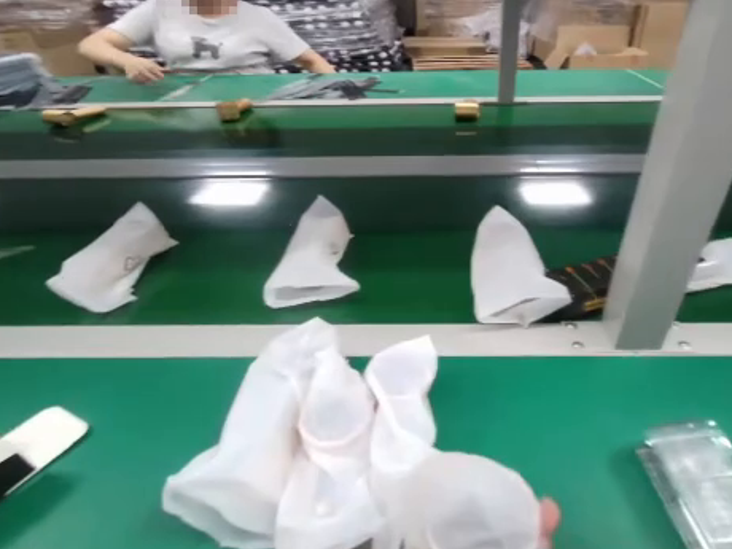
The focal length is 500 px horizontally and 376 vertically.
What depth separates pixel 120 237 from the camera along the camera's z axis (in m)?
0.549

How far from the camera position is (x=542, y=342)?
434 mm

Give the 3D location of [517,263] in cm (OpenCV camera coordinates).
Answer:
(13.8, -1.4, 45.6)

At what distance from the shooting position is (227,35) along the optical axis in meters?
1.285

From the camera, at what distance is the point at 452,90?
3.670 ft

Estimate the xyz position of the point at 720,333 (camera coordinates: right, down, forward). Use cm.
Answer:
(29.6, 6.6, 41.7)

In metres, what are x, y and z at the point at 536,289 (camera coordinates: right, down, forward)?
(0.142, 0.015, 0.423)

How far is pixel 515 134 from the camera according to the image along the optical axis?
1.086 m

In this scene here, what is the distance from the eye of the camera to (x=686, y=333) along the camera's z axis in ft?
1.376

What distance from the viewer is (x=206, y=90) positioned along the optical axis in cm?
124.9

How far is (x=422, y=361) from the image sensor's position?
1.214 feet

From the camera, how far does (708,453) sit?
305 millimetres
